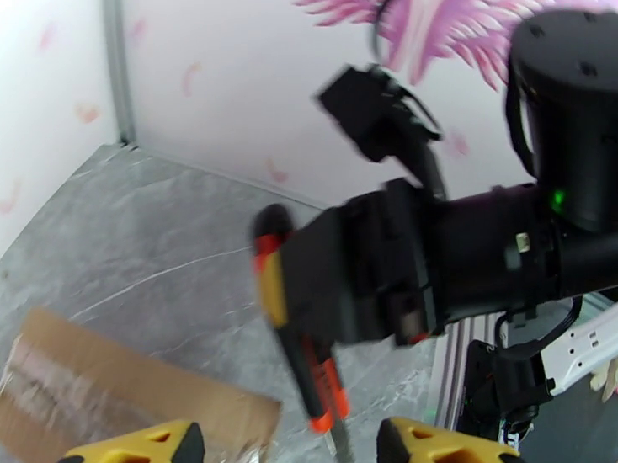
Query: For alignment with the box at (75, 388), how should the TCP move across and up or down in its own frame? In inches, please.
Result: 6.5 in to the left, 3.9 in down.
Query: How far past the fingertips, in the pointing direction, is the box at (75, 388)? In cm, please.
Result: 8.9 cm.
